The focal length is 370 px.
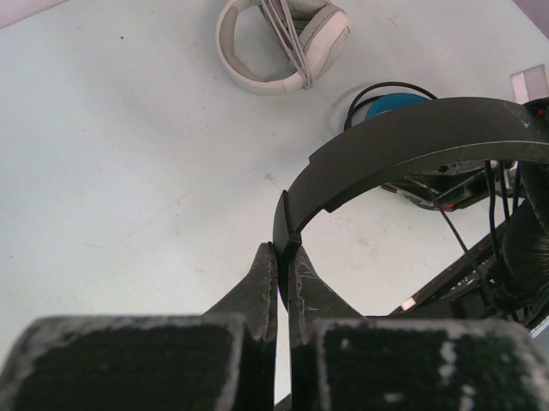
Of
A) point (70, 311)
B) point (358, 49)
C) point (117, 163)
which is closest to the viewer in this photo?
point (70, 311)

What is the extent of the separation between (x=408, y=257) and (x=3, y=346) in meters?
0.562

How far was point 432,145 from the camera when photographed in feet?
0.324

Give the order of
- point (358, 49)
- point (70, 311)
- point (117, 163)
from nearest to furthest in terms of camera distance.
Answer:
1. point (70, 311)
2. point (117, 163)
3. point (358, 49)

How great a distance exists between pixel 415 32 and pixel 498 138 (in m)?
0.661

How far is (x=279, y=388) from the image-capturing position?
0.279ft

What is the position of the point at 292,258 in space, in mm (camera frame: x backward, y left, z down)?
(-123, -6, 18)

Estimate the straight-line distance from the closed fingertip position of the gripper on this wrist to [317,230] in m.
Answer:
0.404

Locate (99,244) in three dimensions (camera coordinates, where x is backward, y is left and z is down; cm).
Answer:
(-52.2, 24.2, 5.4)

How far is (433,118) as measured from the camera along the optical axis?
0.106 meters

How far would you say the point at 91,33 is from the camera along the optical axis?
1.985 feet

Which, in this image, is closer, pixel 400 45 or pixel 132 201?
pixel 132 201

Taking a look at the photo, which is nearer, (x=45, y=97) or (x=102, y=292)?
(x=102, y=292)

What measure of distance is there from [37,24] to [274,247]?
26.47 inches

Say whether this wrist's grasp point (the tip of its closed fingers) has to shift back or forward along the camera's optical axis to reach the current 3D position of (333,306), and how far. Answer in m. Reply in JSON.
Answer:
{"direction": "back", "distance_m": 0.064}

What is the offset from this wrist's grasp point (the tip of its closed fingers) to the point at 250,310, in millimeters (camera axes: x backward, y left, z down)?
(67, 10, 5)

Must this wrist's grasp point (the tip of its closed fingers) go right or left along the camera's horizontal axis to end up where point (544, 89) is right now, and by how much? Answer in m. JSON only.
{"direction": "right", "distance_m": 0.191}

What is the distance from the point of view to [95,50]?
598 mm

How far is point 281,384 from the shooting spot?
84 mm

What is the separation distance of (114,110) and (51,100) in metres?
0.094

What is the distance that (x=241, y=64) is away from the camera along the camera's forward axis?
1.903 feet

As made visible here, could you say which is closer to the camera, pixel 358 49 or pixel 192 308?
pixel 192 308

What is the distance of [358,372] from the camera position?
1.24 inches

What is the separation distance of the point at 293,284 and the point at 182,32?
2.047 feet

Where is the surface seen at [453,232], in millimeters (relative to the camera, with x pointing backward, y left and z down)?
(-561, -279, 42)

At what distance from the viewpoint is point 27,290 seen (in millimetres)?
500
